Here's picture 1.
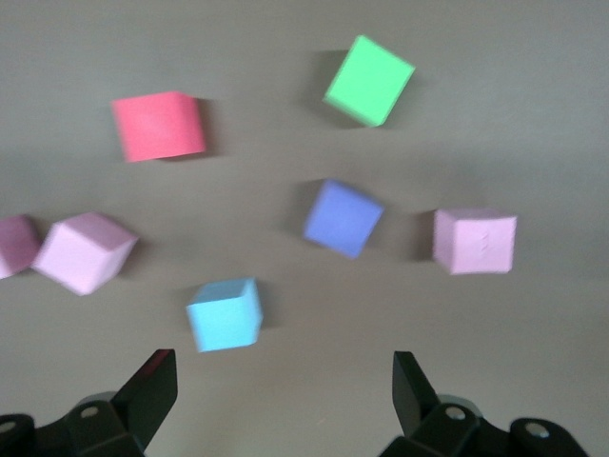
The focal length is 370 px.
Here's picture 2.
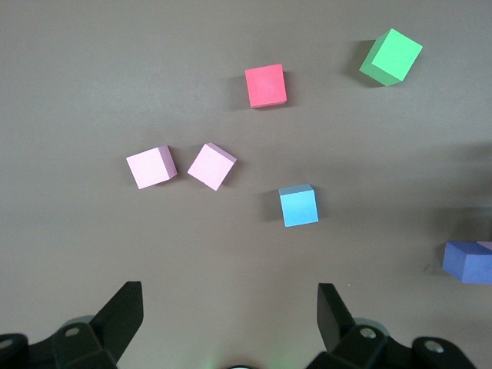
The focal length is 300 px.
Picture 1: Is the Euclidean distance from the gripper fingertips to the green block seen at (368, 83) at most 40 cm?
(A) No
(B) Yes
(B) Yes
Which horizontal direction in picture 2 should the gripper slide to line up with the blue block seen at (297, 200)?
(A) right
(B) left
(A) right
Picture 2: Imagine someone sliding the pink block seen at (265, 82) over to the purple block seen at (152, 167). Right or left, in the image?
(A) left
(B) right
(A) left
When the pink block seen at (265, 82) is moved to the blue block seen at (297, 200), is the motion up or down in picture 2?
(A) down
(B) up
(A) down
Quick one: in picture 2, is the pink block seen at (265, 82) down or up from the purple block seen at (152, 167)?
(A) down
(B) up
(B) up
